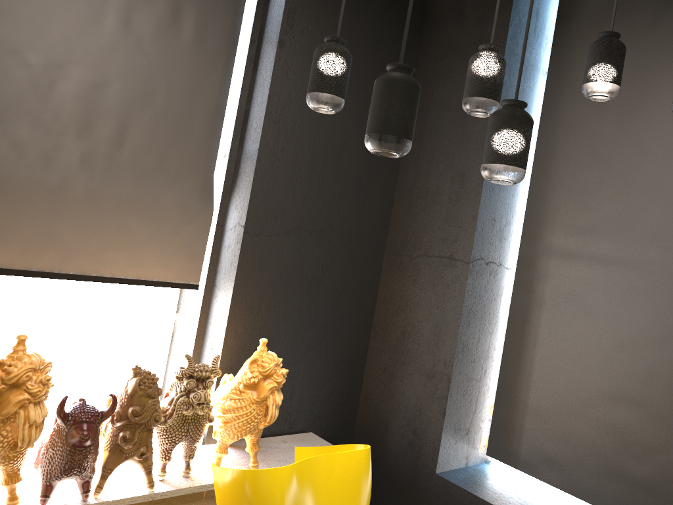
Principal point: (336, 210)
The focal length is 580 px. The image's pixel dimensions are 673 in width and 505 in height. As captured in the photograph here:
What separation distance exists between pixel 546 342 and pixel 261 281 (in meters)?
1.68

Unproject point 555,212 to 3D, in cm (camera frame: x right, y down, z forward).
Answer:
(130, 1, 347)

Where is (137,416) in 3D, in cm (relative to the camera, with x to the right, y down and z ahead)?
(-81, 84, 236)

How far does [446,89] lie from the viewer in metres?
3.68

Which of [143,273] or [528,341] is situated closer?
[143,273]

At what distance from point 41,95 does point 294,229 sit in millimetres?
1452

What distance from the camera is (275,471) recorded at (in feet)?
6.69

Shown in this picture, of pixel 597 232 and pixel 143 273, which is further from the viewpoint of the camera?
pixel 597 232

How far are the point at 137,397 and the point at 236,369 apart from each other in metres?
0.87

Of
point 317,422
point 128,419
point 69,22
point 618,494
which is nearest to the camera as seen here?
point 128,419

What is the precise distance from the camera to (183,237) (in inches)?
124

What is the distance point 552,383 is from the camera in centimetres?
331

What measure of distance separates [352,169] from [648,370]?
6.37ft

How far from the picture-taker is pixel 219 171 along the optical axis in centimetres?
334

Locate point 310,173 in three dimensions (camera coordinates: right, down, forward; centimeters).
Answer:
(-15, -22, 340)

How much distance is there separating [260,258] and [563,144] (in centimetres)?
192

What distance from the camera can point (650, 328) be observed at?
9.77 feet

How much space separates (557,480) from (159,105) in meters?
2.95

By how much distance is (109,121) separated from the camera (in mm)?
2846

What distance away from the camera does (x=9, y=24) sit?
2.53 metres

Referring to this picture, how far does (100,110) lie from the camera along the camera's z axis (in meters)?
2.81

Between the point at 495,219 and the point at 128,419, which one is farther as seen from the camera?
the point at 495,219

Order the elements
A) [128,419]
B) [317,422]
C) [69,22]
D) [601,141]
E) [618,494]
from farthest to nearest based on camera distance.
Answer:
[317,422] → [601,141] → [618,494] → [69,22] → [128,419]
